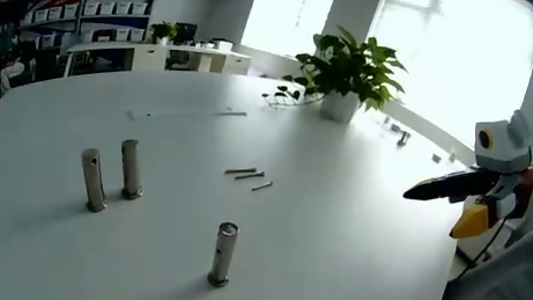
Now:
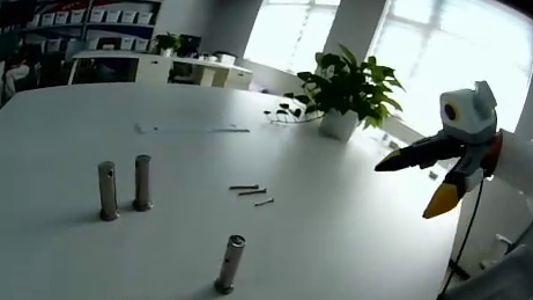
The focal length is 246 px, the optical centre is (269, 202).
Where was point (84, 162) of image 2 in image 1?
[72, 152]
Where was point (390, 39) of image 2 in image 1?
[389, 23]
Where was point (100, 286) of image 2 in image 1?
[87, 282]
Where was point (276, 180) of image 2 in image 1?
[275, 163]
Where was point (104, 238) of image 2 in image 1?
[92, 230]
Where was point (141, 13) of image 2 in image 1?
[136, 3]
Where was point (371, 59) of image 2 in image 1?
[371, 40]
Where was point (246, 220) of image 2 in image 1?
[242, 205]
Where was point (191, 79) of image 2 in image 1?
[188, 66]
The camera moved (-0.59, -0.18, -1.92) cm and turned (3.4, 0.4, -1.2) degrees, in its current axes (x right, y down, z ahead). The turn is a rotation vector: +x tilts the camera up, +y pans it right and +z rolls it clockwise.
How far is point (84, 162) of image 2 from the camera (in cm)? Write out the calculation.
Same point in image 1: (72, 152)
Lens distortion: too large to triangulate
Depth by eye: about 30.6 cm
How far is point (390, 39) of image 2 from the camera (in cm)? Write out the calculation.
Same point in image 1: (389, 23)
Lens distortion: too large to triangulate
Depth by eye: about 204.0 cm
